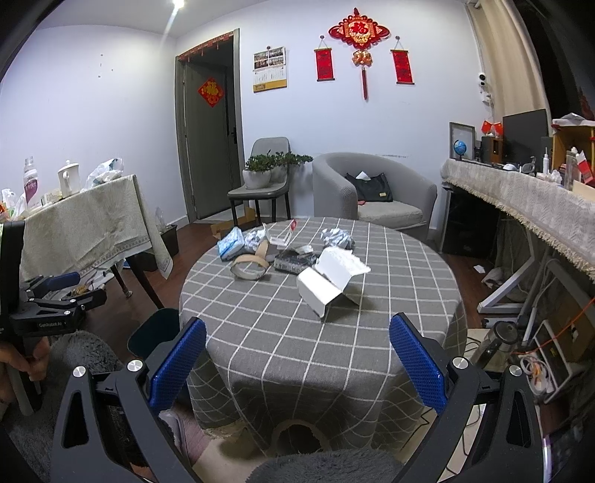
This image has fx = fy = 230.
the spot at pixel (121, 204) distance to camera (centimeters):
61.8
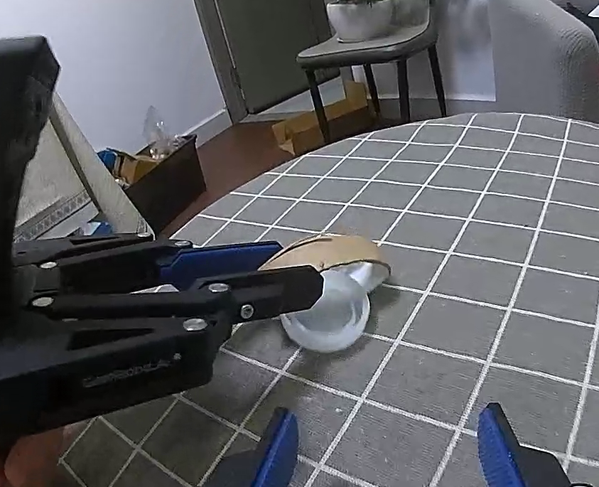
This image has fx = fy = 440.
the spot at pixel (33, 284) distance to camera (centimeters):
13.2
